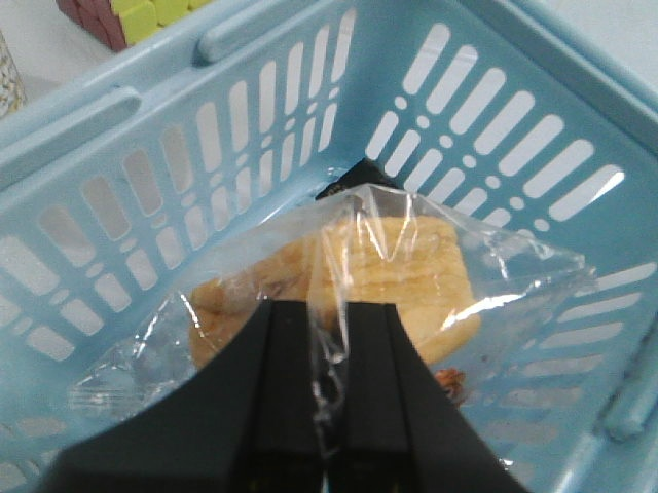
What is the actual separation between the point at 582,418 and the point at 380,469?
0.480 ft

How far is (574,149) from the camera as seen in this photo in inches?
10.22

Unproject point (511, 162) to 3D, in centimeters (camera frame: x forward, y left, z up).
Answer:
(29.2, -10.5, 3.5)

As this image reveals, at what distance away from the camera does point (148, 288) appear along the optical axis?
314 millimetres

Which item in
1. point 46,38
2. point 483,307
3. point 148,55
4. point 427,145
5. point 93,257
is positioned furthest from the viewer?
point 46,38

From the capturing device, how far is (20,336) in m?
0.238

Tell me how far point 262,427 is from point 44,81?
396 mm

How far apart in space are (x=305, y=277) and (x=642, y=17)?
1.912ft

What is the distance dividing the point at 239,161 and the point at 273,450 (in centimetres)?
23.0

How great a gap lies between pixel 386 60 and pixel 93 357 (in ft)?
0.826

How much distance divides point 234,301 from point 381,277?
57mm

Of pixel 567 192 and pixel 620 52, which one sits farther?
pixel 620 52

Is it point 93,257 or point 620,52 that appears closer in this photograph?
point 93,257

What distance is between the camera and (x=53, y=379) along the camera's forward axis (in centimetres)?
28.2

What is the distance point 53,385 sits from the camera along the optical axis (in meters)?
0.281

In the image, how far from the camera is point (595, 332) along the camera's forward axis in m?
0.225

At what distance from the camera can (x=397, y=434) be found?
7.3 centimetres

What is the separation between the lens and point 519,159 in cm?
28.7

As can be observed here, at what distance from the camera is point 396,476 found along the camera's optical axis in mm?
71

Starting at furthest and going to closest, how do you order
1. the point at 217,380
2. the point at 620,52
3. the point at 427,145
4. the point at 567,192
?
the point at 620,52 > the point at 427,145 > the point at 567,192 > the point at 217,380

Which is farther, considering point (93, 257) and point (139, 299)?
point (139, 299)

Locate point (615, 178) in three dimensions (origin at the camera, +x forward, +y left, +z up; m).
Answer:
(0.252, -0.141, 0.023)

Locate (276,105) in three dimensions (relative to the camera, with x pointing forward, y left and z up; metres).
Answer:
(0.274, 0.029, 0.064)
